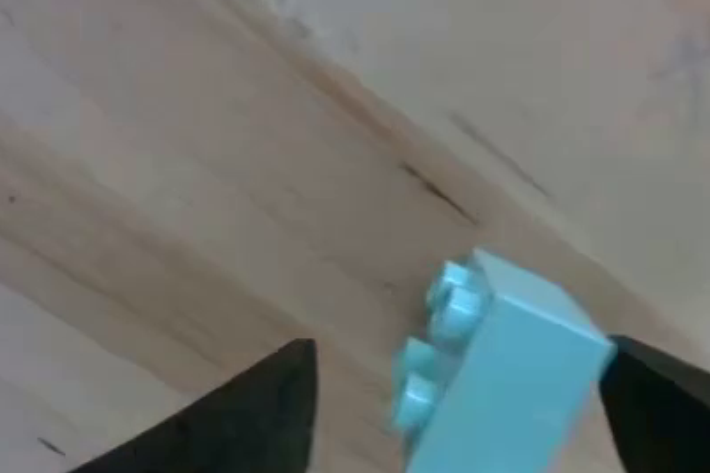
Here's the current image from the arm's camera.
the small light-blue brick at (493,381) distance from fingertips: 3 cm.
